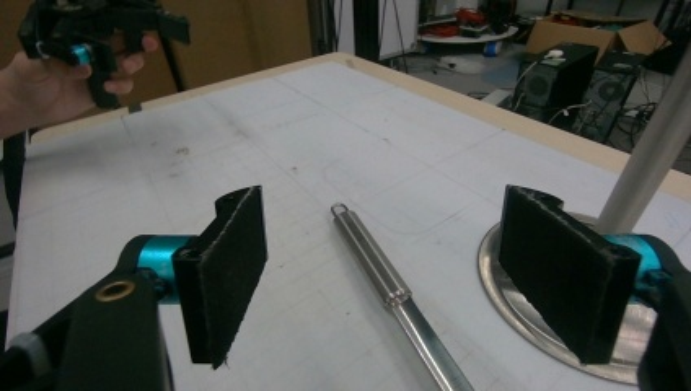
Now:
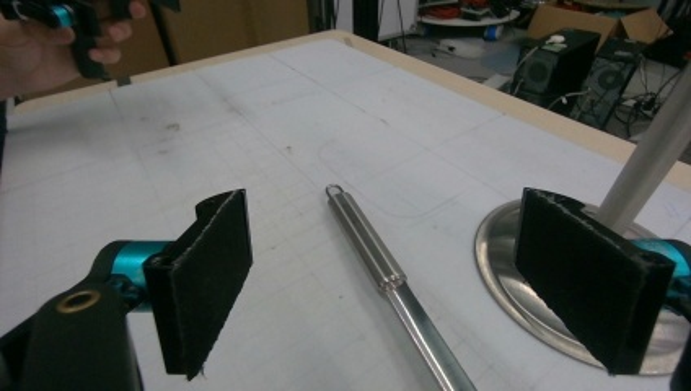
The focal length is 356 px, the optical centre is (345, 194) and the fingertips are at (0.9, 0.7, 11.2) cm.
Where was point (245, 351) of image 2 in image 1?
[256, 367]
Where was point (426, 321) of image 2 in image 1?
[432, 336]
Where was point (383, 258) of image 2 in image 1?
[388, 274]
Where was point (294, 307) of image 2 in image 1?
[303, 324]
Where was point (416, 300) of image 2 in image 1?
[421, 315]
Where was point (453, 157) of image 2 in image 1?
[455, 173]
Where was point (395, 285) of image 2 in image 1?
[400, 301]
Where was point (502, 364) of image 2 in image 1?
[509, 376]
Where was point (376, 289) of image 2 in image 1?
[382, 305]
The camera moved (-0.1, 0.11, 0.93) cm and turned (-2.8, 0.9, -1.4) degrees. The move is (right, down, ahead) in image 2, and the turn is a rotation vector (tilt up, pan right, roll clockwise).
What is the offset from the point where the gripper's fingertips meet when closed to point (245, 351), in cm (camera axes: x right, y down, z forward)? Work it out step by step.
Match in image 1: (256, 367)
Lens distortion: small
Without the rotation = (256, 367) rotated by (2.8, -0.9, 1.4) degrees = (248, 344)
Parallax in y = 344 - 351 = -7 px, too small to triangulate
Depth ≈ 21.1 cm
Right of the camera = (x - centre x) * depth / focal length = (245 - 345) * 21.1 / 356 = -5.9 cm
Down from the camera = (y - centre y) * depth / focal length = (351 - 194) * 21.1 / 356 = 9.3 cm
From the fingertips = (right, down, depth) - fingertips = (-5.9, 9.3, 21.1) - (0.9, 0.7, 11.2) = (-6.8, 8.6, 9.9) cm
Between the fingers? no
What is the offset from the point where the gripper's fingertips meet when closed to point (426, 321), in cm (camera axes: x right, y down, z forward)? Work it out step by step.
Match in image 1: (432, 336)
Lens distortion: small
Without the rotation = (432, 336) rotated by (2.8, -0.9, 1.4) degrees = (421, 318)
Parallax in x = 421 - 426 = -5 px, too small to triangulate
Depth ≈ 20.7 cm
Right of the camera = (x - centre x) * depth / focal length = (426 - 345) * 20.7 / 356 = 4.7 cm
Down from the camera = (y - centre y) * depth / focal length = (321 - 194) * 20.7 / 356 = 7.4 cm
From the fingertips = (right, down, depth) - fingertips = (4.7, 7.4, 20.7) - (0.9, 0.7, 11.2) = (3.8, 6.7, 9.5) cm
Between the fingers? no
